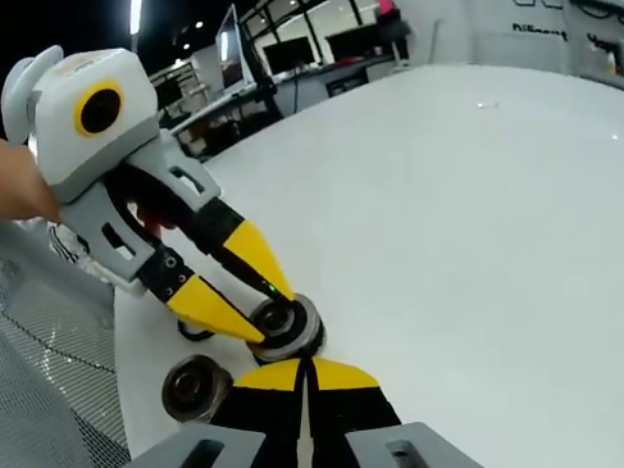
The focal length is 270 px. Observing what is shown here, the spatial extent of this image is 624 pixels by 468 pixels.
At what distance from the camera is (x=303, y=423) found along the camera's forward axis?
0.339ft

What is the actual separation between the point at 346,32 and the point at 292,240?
3.25 meters

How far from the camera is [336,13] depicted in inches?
107.52

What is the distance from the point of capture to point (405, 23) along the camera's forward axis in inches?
64.60

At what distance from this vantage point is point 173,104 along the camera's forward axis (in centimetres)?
287.6

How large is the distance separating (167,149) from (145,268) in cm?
6.6

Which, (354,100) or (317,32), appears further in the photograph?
(317,32)

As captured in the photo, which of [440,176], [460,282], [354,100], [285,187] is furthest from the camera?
[354,100]

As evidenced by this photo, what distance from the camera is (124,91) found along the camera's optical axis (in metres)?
0.08

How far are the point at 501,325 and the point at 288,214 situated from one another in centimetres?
20.1

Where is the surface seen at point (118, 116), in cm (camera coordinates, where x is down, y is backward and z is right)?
(-4.8, -8.2, -7.9)

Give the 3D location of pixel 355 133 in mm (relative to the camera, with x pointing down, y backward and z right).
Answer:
(-150, -387, 66)

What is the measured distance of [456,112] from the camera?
355 millimetres

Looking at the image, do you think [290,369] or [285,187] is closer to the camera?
[290,369]

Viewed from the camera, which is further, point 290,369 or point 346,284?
point 346,284

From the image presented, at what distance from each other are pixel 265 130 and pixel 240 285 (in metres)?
0.50

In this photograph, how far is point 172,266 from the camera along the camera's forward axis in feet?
0.38

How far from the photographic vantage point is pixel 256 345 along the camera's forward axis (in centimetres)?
12.9

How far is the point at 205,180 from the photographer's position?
5.48 inches

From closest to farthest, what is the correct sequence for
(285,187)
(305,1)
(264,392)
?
(264,392) → (285,187) → (305,1)

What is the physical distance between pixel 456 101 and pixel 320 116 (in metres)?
0.29

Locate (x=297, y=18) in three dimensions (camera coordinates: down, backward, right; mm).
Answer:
(-3272, -3178, -194)

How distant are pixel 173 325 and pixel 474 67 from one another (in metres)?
1.07
